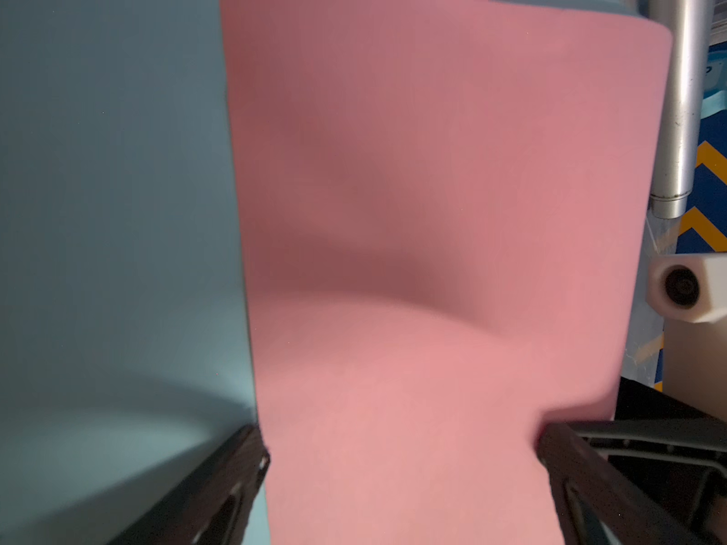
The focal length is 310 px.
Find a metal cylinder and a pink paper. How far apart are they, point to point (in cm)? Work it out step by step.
Metal cylinder: pixel (686, 59), depth ≈ 22.0 cm
Pink paper: pixel (447, 131), depth ≈ 9.1 cm
Offset in the image plane ≈ 21.6 cm
Depth offset = 22.0 - 9.1 = 12.9 cm
Straight-line distance = √(offset in the image plane² + depth offset²) = √(21.6² + 12.9²) = 25.2 cm
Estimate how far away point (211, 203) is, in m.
0.082
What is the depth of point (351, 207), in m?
0.094
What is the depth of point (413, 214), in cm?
9.6
